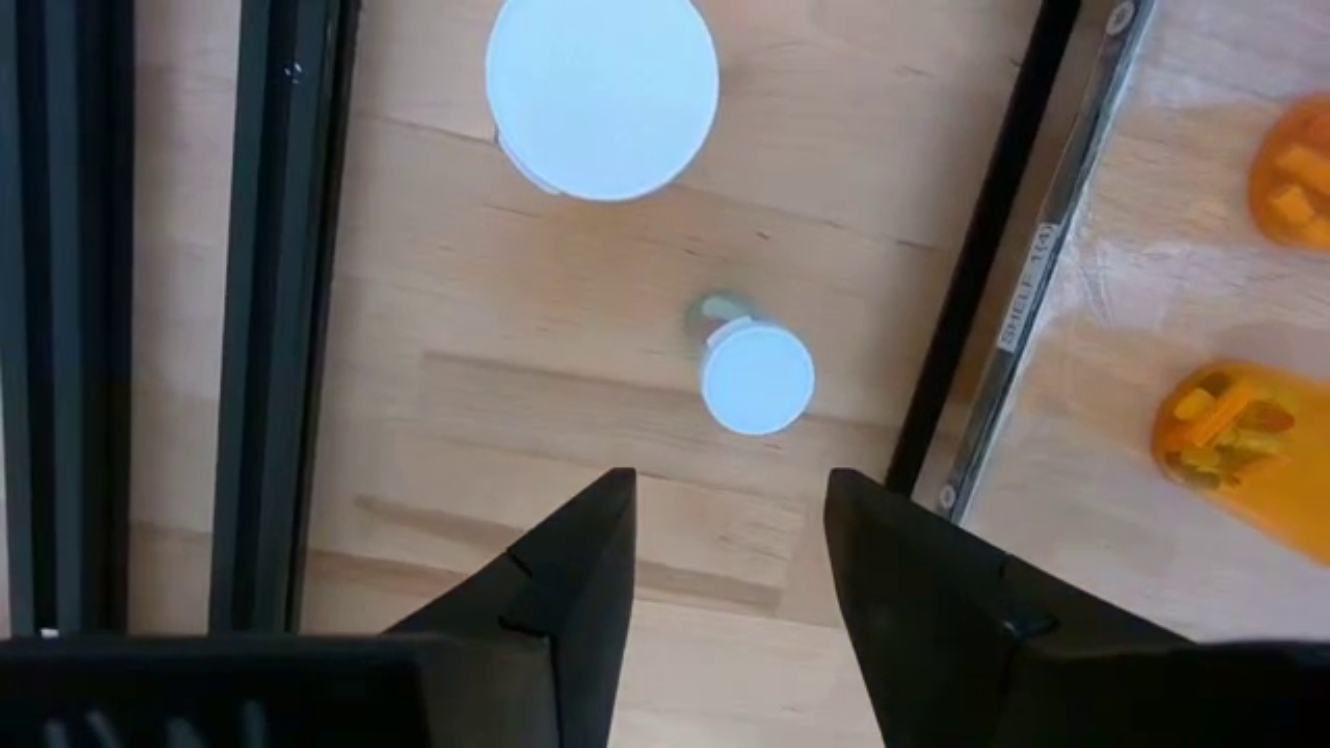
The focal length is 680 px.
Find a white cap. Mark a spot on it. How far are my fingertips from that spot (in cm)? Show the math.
Where the fingertips would meet: at (733, 498), depth ≈ 11.0 cm
White cap: at (603, 71), depth ≈ 12.8 cm
Ahead = object depth - fingertip depth = 12.8 - 11.0 = 1.8 cm
Right of the fingertips ≈ -2.3 cm
Down from the fingertips ≈ -7.8 cm
Distance = √(ahead² + right² + down²) = √(1.8² + (-2.3)² + (-7.8)²) = 8.3 cm
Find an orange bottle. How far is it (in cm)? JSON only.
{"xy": [1243, 416], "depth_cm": 17.6}
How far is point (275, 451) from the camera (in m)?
0.197
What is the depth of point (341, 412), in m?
0.213
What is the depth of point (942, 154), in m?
0.204
